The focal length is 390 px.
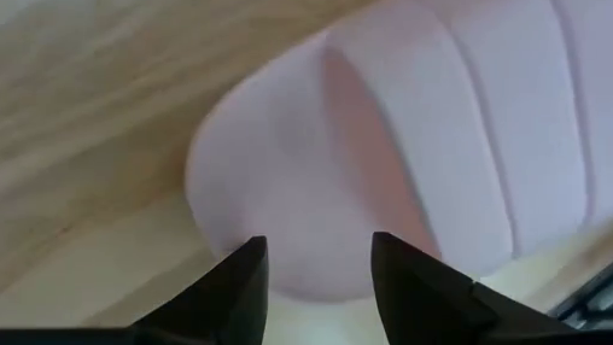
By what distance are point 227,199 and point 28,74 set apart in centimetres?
6.9

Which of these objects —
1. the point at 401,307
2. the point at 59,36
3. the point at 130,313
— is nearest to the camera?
the point at 401,307

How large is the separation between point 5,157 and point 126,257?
0.047 meters

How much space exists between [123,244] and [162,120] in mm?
44

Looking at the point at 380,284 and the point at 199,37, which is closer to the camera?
the point at 380,284

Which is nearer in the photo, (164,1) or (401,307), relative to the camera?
(401,307)

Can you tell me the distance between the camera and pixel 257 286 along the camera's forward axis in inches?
3.03

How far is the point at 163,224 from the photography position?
0.131 metres

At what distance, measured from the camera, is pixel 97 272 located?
0.126 metres

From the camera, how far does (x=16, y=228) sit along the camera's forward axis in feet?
0.374

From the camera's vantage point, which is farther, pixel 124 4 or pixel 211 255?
pixel 211 255

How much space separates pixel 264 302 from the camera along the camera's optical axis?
85mm

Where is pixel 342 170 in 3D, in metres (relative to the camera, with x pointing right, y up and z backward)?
(0.013, 0.001, -0.141)

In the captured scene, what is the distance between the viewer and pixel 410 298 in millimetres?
81

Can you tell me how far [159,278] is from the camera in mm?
134

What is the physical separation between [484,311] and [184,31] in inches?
4.32

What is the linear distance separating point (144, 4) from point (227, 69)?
0.030m

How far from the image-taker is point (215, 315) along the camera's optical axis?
0.195 feet

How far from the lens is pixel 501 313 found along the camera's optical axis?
2.48 inches

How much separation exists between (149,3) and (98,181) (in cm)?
5.7

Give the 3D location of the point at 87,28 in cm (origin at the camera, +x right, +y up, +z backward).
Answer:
(-6.3, 4.2, -11.0)

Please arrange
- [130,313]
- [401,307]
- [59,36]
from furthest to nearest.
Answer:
[130,313]
[59,36]
[401,307]

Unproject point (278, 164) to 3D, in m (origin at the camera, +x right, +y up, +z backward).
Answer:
(-0.010, 0.003, -0.135)
